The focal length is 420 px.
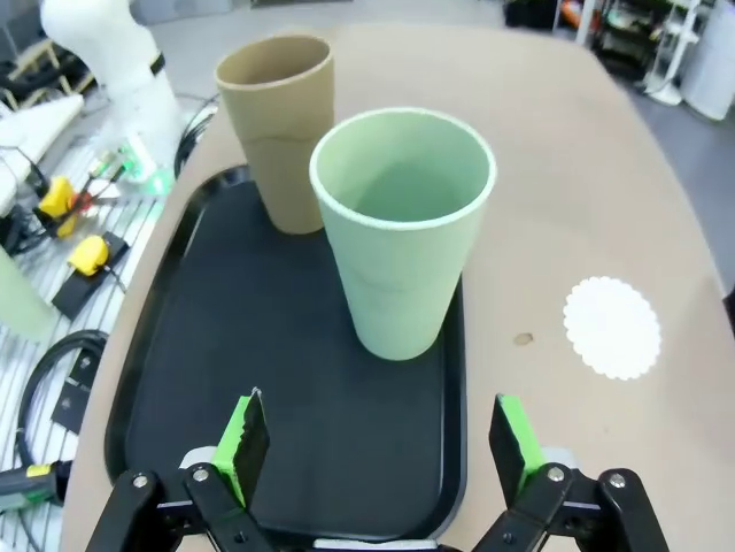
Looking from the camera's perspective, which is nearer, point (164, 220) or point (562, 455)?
point (562, 455)

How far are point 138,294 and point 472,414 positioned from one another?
305 millimetres

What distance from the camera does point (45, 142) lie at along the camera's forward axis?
66.6cm

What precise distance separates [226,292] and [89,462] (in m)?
0.190

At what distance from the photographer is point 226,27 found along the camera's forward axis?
266.4 cm

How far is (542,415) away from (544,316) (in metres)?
0.083

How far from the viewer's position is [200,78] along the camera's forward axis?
2.206m

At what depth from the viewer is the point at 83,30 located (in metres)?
0.369

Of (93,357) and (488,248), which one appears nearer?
(488,248)

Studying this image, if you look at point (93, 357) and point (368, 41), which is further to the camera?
point (368, 41)

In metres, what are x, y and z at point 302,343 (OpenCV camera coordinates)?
(-0.052, 0.039, 0.312)

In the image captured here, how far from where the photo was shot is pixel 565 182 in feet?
1.313

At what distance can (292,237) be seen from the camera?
369 millimetres

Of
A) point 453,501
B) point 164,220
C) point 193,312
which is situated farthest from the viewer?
point 164,220

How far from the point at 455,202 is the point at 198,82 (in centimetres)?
257.9

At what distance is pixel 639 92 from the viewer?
204.0cm

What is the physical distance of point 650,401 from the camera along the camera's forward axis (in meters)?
0.272

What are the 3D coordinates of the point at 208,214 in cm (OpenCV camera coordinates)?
(-16.4, -7.8, 39.1)

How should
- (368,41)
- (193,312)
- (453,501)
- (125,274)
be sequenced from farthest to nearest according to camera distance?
(368,41)
(125,274)
(193,312)
(453,501)

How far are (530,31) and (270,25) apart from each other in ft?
6.488

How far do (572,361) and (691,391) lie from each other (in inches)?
4.83

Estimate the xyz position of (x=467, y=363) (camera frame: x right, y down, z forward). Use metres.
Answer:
(0.072, 0.054, 0.300)

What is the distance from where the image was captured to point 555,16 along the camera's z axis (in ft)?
7.975
